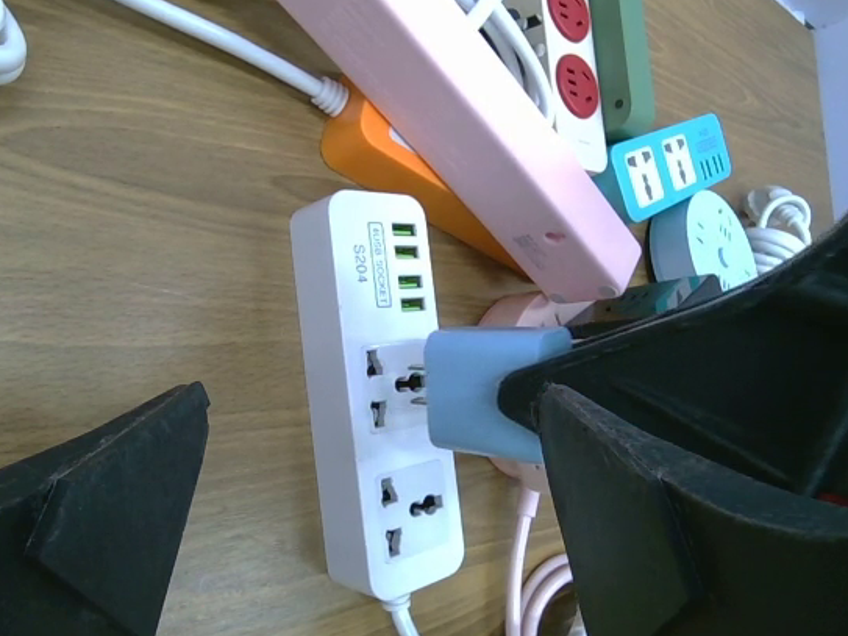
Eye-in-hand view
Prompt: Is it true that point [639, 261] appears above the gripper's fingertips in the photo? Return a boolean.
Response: True

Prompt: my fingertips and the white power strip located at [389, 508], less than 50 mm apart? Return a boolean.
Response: False

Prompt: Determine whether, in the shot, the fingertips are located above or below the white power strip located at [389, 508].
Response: Above

